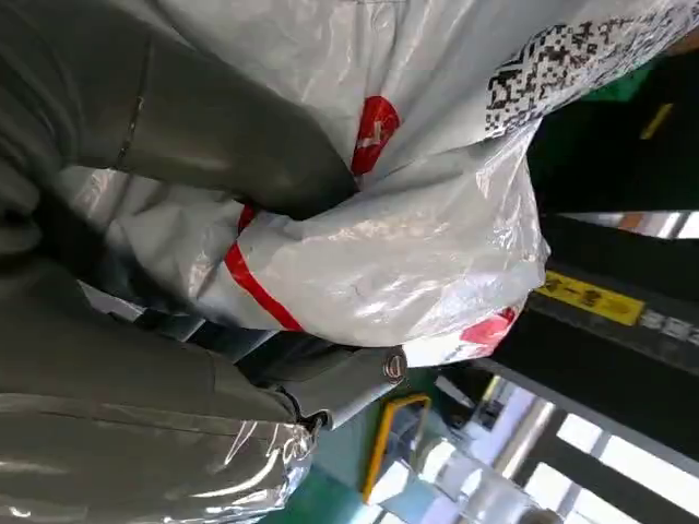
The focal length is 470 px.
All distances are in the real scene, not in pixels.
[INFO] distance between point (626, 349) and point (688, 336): 1.6 inches
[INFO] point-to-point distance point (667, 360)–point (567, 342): 2.6 inches
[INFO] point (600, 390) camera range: 12.8 inches
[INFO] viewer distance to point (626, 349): 13.1 inches
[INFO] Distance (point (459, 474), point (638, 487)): 102.4 inches
